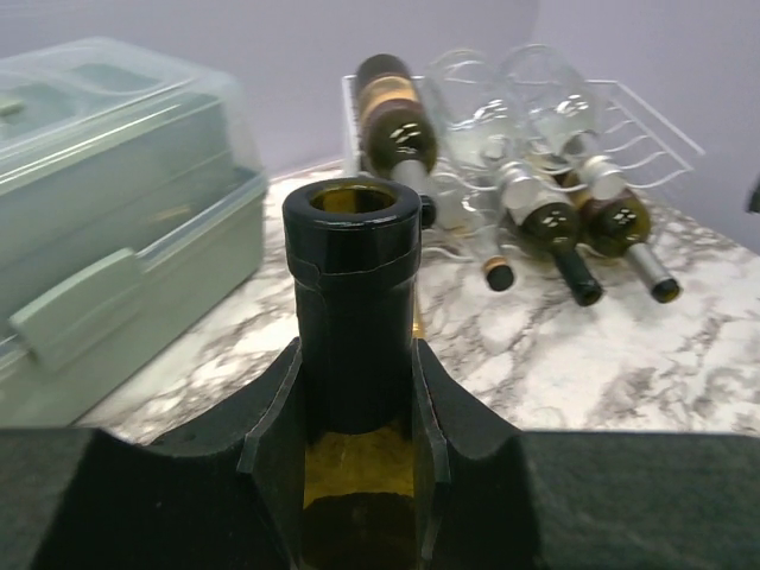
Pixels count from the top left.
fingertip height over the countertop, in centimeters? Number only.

24.4

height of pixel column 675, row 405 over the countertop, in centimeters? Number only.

0.0

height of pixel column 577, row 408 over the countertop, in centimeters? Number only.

0.0

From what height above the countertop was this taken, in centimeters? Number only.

36.1

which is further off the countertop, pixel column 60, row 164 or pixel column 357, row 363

pixel column 357, row 363

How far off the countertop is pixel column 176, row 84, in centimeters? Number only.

20.7

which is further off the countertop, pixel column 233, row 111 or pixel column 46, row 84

pixel column 46, row 84

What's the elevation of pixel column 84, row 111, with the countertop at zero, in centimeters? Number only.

21.0

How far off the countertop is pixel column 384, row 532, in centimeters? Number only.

23.7

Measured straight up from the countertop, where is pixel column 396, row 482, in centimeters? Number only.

24.8

